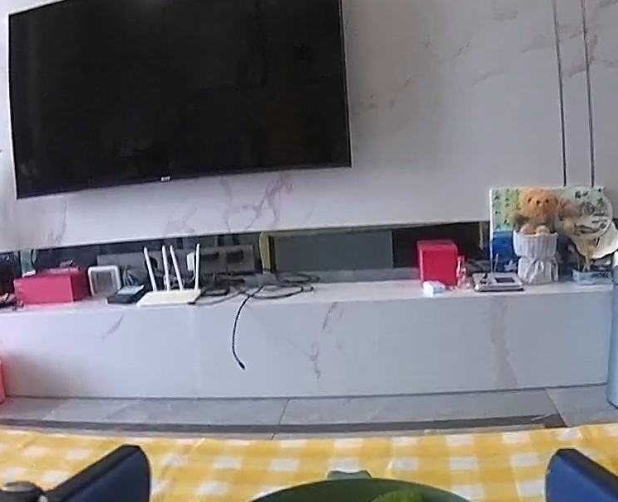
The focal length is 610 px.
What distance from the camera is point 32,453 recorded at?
65.9cm

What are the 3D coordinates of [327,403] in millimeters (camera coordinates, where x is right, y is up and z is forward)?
(52, -453, 1816)

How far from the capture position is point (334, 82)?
6.187 ft

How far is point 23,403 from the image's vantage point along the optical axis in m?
1.954

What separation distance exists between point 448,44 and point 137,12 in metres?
1.032

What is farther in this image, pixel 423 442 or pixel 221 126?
pixel 221 126

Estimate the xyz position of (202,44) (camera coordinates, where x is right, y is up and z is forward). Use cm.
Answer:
(-34.9, 67.2, 192.0)

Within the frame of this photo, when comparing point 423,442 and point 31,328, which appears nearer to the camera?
point 423,442

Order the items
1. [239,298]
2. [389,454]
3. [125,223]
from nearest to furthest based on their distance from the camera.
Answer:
1. [389,454]
2. [239,298]
3. [125,223]

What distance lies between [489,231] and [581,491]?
6.441ft

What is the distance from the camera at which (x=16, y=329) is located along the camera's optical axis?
77.94 inches

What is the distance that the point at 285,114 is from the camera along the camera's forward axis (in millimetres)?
1924

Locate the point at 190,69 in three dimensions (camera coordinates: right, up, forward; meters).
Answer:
(-0.387, 0.593, 1.938)

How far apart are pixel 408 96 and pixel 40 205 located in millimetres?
1375

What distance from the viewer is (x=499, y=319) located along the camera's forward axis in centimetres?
175.6

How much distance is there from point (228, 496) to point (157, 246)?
5.457 ft

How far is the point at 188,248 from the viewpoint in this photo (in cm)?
211.6

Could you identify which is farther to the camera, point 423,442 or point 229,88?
point 229,88

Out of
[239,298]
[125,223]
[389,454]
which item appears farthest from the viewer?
[125,223]

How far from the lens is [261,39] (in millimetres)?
1892

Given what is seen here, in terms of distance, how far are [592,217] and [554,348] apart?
1.528 feet

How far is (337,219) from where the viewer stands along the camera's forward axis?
6.690ft

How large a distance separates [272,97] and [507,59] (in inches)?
30.24
